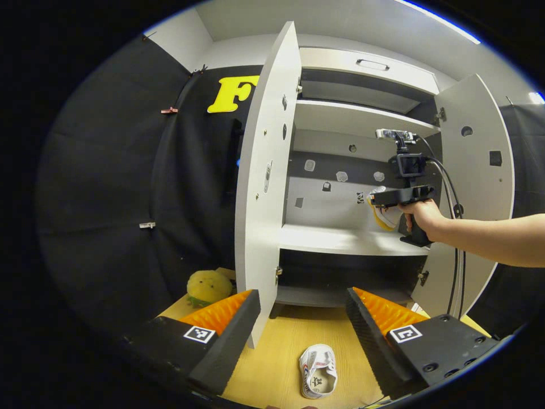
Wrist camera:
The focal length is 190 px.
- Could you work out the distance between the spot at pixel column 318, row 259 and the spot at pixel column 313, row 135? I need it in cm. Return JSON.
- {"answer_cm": 59.1}
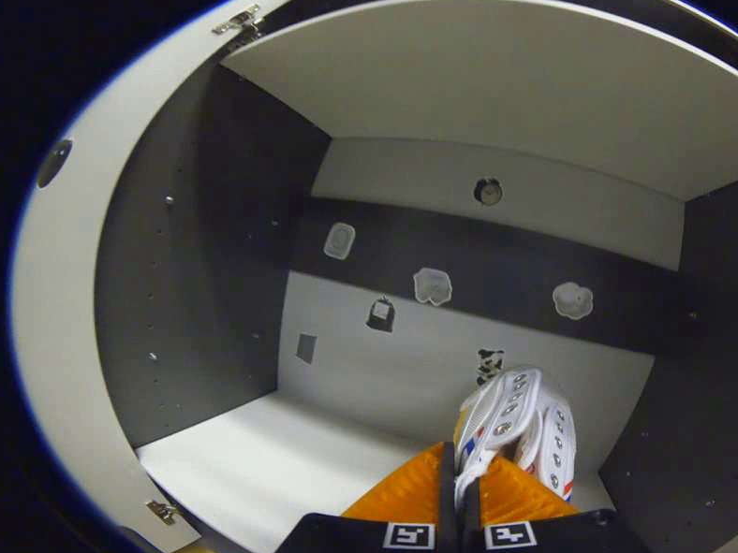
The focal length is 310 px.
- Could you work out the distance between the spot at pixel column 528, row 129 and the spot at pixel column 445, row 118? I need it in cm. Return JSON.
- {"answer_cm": 9.2}
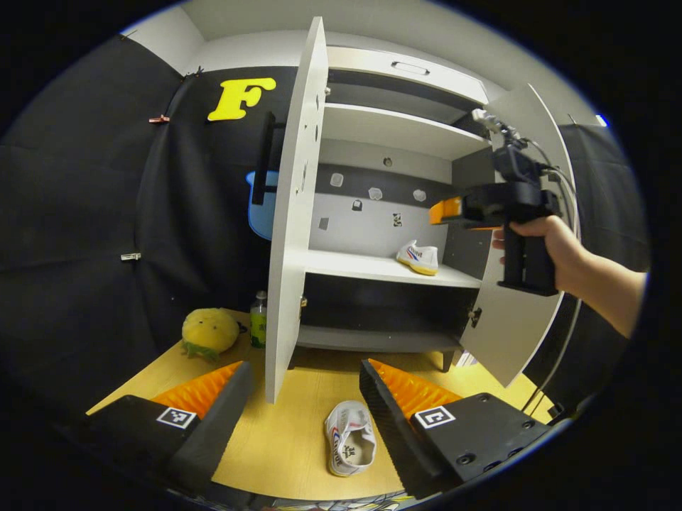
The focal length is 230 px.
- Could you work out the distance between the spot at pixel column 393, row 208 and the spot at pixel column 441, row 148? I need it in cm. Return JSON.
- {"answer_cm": 30.5}
